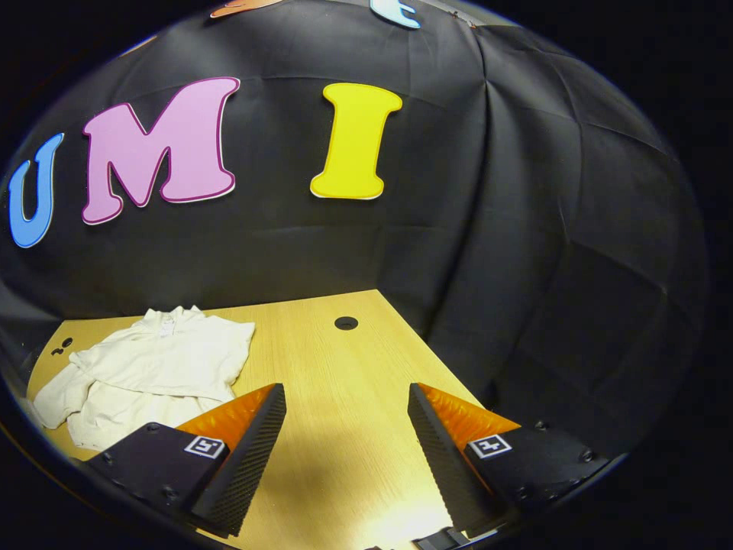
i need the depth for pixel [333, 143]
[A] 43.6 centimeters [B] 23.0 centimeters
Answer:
A
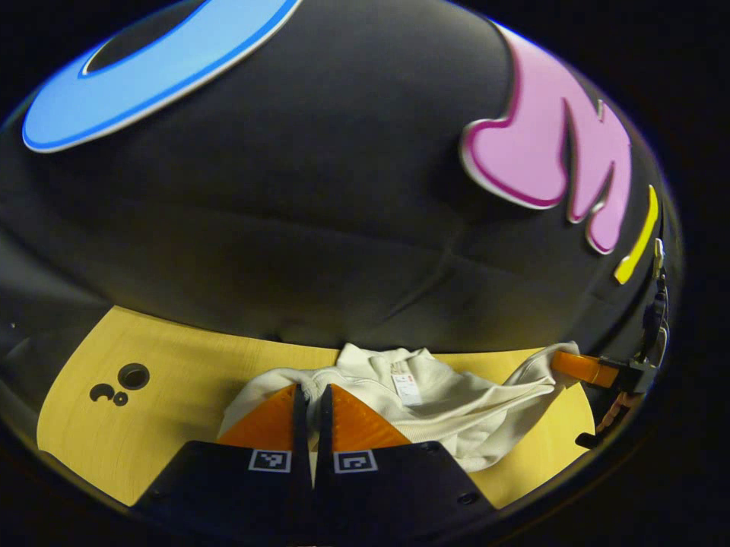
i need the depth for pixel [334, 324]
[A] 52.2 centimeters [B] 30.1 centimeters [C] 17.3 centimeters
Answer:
B
